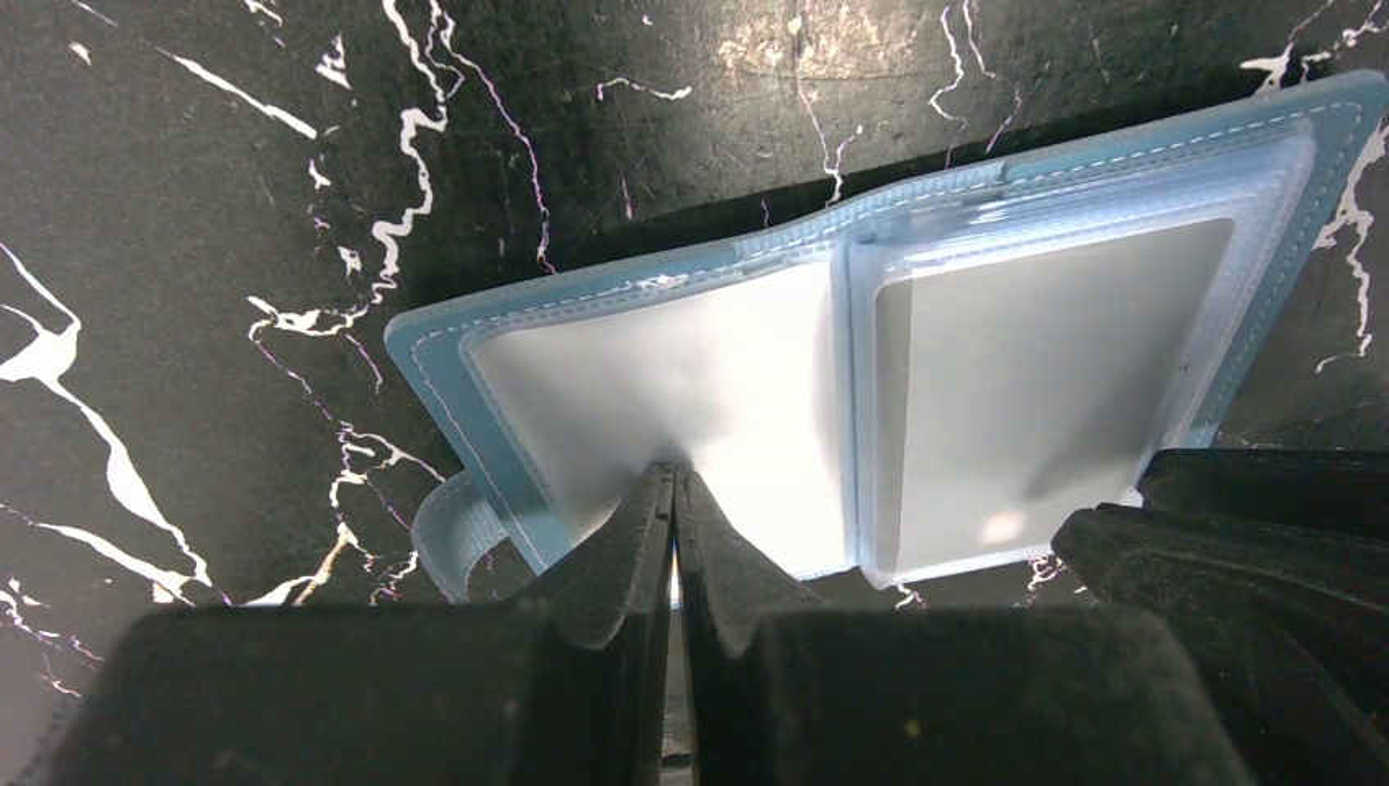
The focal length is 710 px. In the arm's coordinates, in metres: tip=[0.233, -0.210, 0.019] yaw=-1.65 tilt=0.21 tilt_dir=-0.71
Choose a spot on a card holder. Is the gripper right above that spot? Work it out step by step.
Card holder: at (918, 364)
Where the gripper would land: (668, 471)
Gap right in the image ~ 0.042 m
Gap up in the image ~ 0.036 m
Image right, in the arm's axes = (cos(yaw), sin(yaw)) = (cos(-1.65), sin(-1.65)) = (-0.079, -0.997)
Image up, in the arm's axes = (-sin(yaw), cos(yaw)) = (0.997, -0.079)
Move = gap right * image right + gap up * image up = 0.042 * (-0.079, -0.997) + 0.036 * (0.997, -0.079) = (0.033, -0.045) m
Goal = tip + move = (0.233, -0.210) + (0.033, -0.045) = (0.266, -0.255) m
Distance to move = sqrt(0.033**2 + (-0.045)**2) = 0.056 m
Lined up (within 0.02 m)? 0.056 >= 0.02, so no
